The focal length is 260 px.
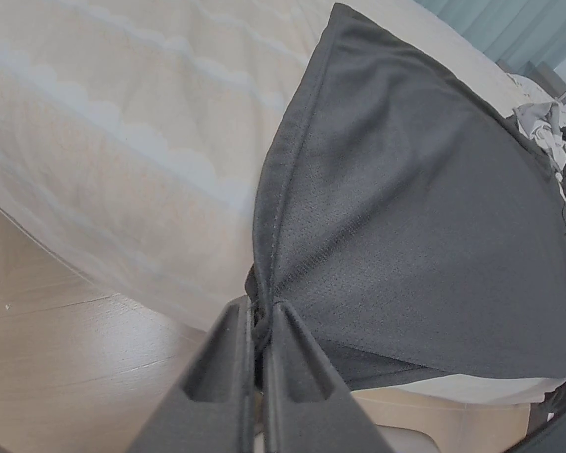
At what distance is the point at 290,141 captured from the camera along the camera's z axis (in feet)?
0.450

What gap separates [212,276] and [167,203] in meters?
0.047

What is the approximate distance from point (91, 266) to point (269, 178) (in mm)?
194

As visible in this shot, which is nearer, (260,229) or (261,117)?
(260,229)

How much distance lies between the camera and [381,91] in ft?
0.681

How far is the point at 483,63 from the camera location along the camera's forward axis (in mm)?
744

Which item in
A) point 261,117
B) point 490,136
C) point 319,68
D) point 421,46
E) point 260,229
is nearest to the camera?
point 260,229

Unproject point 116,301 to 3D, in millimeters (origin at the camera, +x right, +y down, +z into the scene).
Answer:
(-308, 155, 431)

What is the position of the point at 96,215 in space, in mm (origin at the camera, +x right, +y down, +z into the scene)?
(-104, -2, 123)

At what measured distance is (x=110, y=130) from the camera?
109mm

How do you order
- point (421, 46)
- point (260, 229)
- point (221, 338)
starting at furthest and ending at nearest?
point (421, 46), point (260, 229), point (221, 338)

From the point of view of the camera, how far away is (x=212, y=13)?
17.1cm

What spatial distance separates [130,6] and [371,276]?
26.5 cm

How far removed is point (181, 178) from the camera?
4.70 inches

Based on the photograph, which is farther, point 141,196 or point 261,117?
point 261,117

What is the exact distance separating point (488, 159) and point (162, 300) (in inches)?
14.55

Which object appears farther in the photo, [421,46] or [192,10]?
[421,46]

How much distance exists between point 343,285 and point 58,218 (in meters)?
0.185

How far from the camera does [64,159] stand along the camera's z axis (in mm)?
105

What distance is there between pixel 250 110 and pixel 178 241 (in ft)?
0.290

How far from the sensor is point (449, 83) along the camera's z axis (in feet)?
0.989

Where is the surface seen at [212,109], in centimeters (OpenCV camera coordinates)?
(-4.1, -6.6, 13.4)

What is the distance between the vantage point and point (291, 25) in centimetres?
21.0
